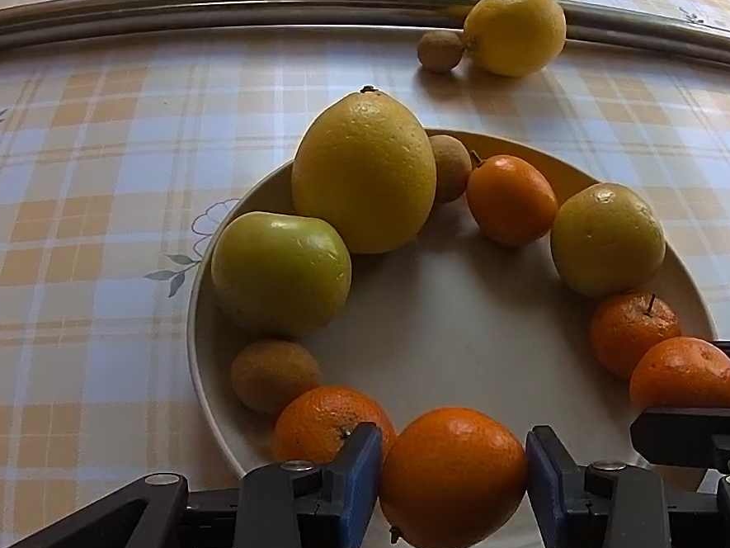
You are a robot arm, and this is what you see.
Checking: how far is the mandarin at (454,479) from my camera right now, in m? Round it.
Roughly 0.13 meters.

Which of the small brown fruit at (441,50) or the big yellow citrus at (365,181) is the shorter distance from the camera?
The big yellow citrus.

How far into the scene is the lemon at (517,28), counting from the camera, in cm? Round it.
Roughly 33 centimeters.

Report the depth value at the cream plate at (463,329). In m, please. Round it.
Roughly 0.24 meters.

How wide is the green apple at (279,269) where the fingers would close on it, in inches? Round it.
Roughly 2 inches.

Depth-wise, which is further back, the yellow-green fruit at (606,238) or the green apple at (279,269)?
The yellow-green fruit.

